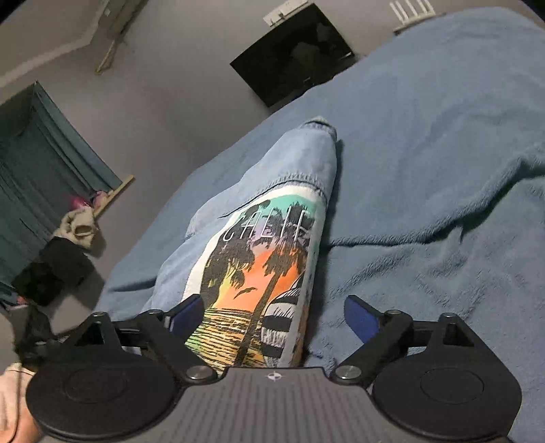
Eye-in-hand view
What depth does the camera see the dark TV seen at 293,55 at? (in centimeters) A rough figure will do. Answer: 140 cm
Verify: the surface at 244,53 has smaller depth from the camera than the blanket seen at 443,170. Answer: no
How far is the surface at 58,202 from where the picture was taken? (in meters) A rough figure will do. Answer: 1.73 m
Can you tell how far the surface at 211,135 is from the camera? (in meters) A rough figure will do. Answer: 2.20 m
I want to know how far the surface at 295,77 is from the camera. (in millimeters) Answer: 1531 mm
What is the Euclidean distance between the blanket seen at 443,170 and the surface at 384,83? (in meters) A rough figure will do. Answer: 0.39 m
